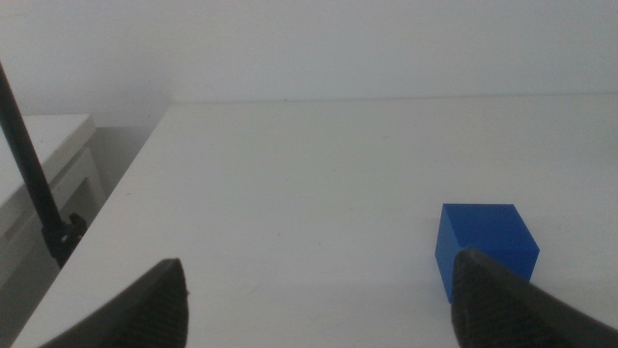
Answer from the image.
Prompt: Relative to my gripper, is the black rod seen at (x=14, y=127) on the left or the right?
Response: left

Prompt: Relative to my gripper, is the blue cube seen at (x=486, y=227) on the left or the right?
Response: right

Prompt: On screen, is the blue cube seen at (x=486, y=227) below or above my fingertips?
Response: above

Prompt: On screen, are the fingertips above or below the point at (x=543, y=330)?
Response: above

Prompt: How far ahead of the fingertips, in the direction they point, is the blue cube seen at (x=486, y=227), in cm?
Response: approx. 16.5 centimetres

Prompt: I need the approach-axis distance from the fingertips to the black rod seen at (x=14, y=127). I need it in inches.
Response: approx. 11.5 inches

